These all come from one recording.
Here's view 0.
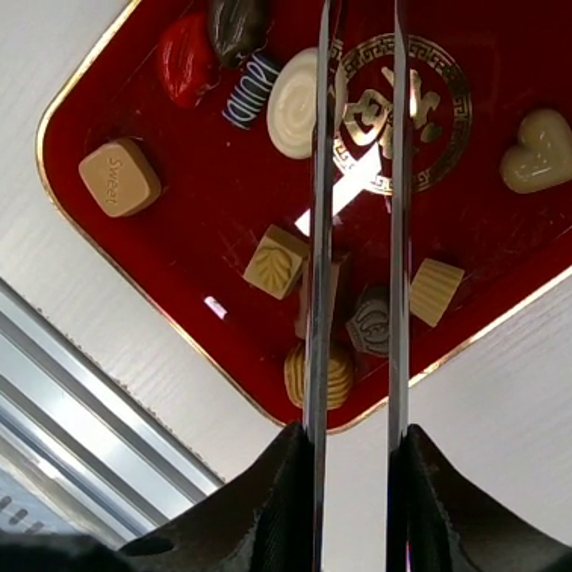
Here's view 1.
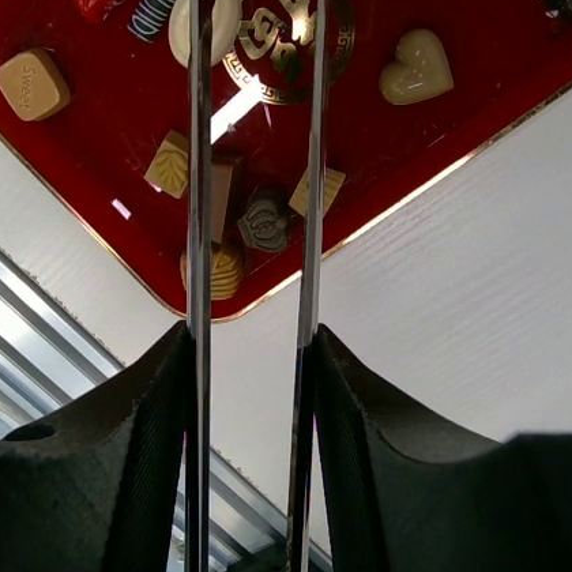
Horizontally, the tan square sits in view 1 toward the left.
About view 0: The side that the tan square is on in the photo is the left.
